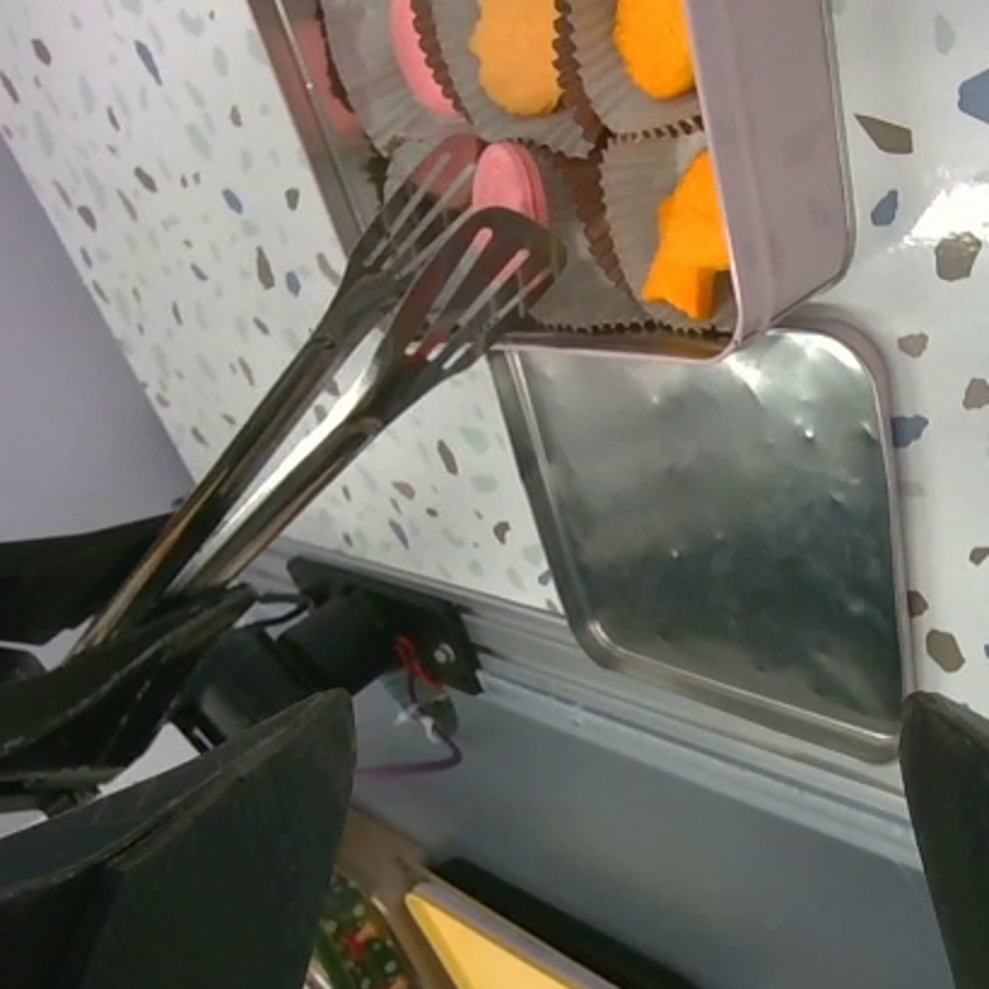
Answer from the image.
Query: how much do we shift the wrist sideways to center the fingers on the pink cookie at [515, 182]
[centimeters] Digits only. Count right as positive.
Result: -3.5
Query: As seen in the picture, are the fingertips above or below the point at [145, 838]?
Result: above
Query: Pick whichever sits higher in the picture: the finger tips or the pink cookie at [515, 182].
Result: the pink cookie at [515, 182]
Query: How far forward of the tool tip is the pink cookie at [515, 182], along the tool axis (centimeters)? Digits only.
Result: 20.0
